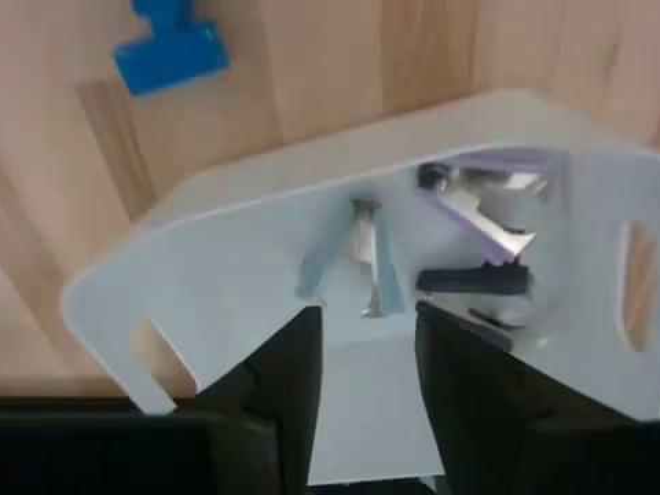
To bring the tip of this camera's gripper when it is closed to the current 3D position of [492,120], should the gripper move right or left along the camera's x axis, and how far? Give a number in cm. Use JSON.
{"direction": "right", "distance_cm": 4.5}

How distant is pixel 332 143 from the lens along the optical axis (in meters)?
0.182

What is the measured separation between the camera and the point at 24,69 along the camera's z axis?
0.615 feet

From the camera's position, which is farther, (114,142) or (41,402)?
(41,402)

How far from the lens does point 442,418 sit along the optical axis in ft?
0.283

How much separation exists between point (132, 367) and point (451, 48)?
0.176 metres

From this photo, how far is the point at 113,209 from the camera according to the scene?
0.225m

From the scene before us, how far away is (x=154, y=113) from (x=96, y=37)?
3.5 cm

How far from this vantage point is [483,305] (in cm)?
21.5

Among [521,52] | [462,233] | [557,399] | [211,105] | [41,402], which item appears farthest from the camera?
[41,402]

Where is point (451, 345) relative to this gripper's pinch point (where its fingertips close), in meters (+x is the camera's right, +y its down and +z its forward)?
(0.012, -0.001, -0.027)

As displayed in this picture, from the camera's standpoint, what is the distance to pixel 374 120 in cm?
18.8

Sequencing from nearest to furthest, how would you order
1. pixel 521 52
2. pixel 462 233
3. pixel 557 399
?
pixel 557 399 → pixel 521 52 → pixel 462 233

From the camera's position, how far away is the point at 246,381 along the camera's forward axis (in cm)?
6.8

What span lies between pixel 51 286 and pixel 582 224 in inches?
11.18

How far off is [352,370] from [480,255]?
95 millimetres

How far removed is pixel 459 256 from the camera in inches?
8.57

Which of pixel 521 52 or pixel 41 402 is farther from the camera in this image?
pixel 41 402

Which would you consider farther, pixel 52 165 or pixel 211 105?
pixel 52 165

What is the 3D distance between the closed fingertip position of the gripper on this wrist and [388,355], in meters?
0.150

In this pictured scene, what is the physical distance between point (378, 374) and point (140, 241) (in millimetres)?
150

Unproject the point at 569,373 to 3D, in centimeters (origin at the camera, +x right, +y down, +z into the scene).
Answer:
(10.7, 5.6, 19.8)

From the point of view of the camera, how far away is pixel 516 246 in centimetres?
19.2

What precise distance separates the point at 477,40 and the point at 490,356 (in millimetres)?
135

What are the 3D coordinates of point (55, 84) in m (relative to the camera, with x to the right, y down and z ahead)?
(-0.117, -0.070, 0.190)

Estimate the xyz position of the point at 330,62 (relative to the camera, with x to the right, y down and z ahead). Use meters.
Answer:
(0.000, -0.073, 0.176)

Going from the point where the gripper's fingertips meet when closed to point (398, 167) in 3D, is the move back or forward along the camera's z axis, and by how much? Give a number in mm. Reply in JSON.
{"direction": "forward", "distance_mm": 30}
